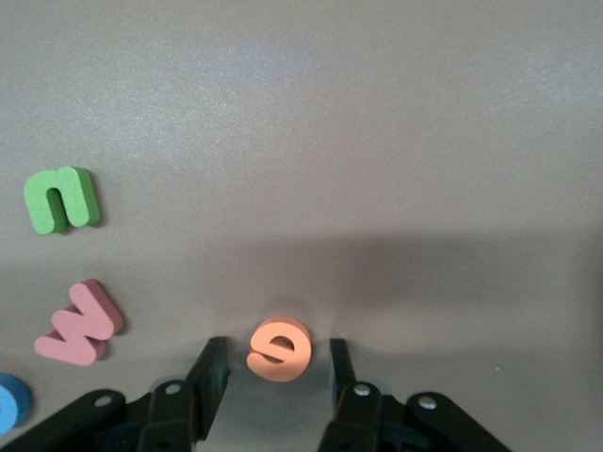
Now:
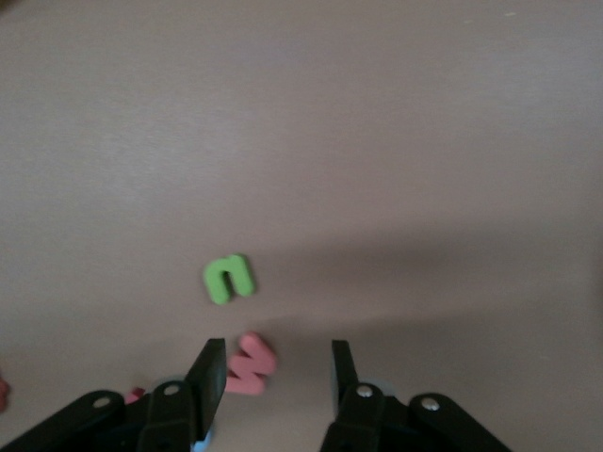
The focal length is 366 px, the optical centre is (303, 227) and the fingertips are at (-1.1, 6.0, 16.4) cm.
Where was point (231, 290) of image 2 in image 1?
[63, 217]
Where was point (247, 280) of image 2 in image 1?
[85, 204]
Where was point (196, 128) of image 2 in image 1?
out of view
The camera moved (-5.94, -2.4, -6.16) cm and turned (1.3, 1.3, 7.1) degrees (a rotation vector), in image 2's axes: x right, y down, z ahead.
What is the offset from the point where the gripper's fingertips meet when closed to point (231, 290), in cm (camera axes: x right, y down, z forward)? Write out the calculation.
Match in image 1: (63, 217)
Lens distortion: small
Corrected for the turn = (63, 217) rotated by (-1.3, -1.3, -7.1) degrees = (52, 256)
Shift in x = 52 − 231 = -179 px
Pixels from centre = 52 − 303 = -251 px
Depth = (focal length × move right − pixels from centre × move ahead) ÷ shift = (366 × (-5.94) − (-251) × (-6.16)) ÷ (-179) = (-2174.04 − 1546.16) ÷ (-179) = -3720.2 ÷ (-179) = 20.8 cm
Right of the camera = (x − centre x) × depth ÷ focal length = (231 − 303) × 20.8 ÷ 366 = -4.1 cm
Down from the camera = (y − centre y) × depth ÷ focal length = (290 − 227) × 20.8 ÷ 366 = 3.6 cm
Offset = (right, down, depth) − fingertips = (-4.1, 3.6, 20.8) − (-1.1, 6.0, 16.4) = (-3.0, -2.4, 4.4) cm
Between the fingers? no
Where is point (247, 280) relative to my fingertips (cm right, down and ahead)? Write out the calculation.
Match in image 1: (85, 204)
Lens distortion: small
Corrected for the turn = (85, 204) rotated by (-1.3, -1.3, -7.1) degrees = (73, 240)
Shift in x = 73 − 247 = -174 px
Pixels from centre = 73 − 303 = -230 px
Depth = (focal length × move right − pixels from centre × move ahead) ÷ shift = (366 × (-5.94) − (-230) × (-6.16)) ÷ (-174) = (-2174.04 − 1416.8) ÷ (-174) = -3590.84 ÷ (-174) = 20.6 cm
Right of the camera = (x − centre x) × depth ÷ focal length = (247 − 303) × 20.6 ÷ 366 = -3.2 cm
Down from the camera = (y − centre y) × depth ÷ focal length = (280 − 227) × 20.6 ÷ 366 = 3.0 cm
Offset = (right, down, depth) − fingertips = (-3.2, 3.0, 20.6) − (-1.1, 6.0, 16.4) = (-2.1, -3.0, 4.2) cm
Between the fingers? no
